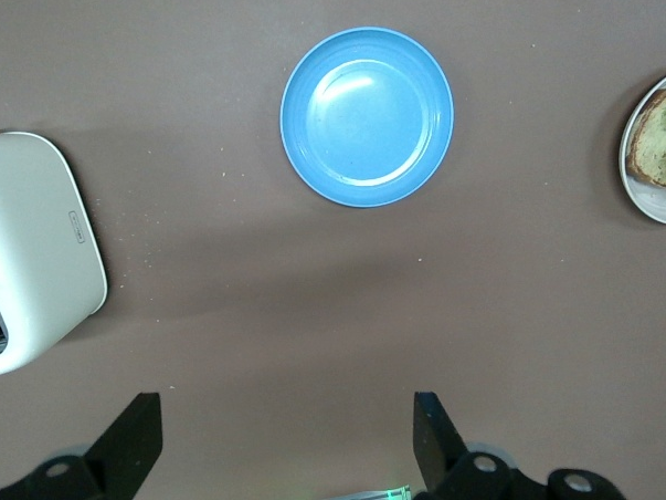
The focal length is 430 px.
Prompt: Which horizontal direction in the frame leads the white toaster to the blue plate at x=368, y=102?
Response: right

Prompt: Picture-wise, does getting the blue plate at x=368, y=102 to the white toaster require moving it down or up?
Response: down

